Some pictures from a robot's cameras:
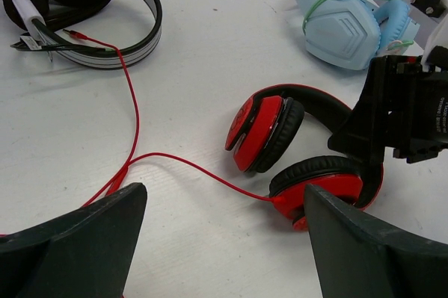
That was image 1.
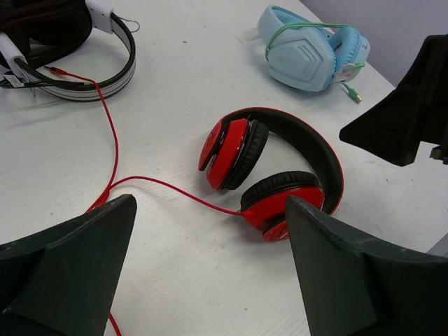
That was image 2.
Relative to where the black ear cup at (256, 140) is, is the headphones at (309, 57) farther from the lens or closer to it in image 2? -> farther
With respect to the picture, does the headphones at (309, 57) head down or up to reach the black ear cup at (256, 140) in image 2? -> down
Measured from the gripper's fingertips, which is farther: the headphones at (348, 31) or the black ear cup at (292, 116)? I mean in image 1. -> the headphones
